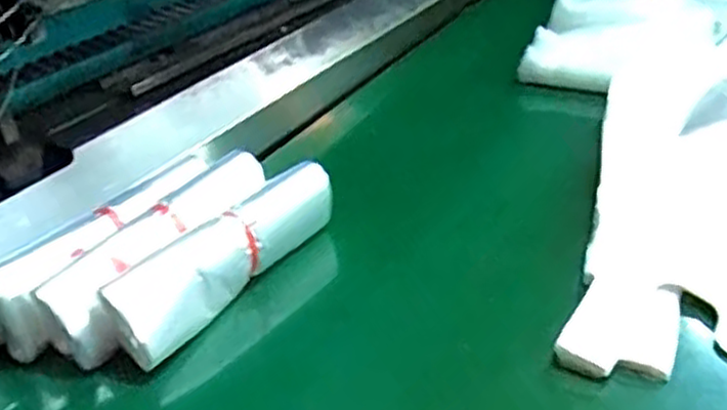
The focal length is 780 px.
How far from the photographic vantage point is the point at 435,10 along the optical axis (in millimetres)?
957

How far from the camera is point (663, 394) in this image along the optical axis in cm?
47.9

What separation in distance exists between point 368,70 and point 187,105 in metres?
0.25

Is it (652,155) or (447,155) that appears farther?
(447,155)

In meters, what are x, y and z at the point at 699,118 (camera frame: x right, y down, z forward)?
(0.281, -0.072, 0.652)

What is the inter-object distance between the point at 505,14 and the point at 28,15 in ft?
2.38

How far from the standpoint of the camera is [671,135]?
661 millimetres

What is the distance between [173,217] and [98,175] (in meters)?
0.07

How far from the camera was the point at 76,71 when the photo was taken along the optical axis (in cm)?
56.2

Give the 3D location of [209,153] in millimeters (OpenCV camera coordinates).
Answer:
(-133, -45, 674)

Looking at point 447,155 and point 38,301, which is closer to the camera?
point 38,301

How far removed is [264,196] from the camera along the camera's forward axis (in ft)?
1.93

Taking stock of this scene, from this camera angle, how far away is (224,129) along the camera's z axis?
0.69 metres

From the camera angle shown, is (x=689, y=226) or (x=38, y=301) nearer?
(x=38, y=301)

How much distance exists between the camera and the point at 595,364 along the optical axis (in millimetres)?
491

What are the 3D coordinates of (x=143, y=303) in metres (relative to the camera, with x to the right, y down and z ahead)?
(-0.147, 0.066, 0.522)

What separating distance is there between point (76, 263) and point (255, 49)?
1.087ft

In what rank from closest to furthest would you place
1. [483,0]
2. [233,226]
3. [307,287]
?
[233,226] < [307,287] < [483,0]

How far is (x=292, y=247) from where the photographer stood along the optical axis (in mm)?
611

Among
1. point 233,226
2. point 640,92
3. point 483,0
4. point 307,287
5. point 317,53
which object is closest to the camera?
point 233,226

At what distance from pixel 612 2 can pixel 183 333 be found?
64.5cm

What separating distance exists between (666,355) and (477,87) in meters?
0.66

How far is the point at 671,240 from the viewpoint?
58.2 centimetres
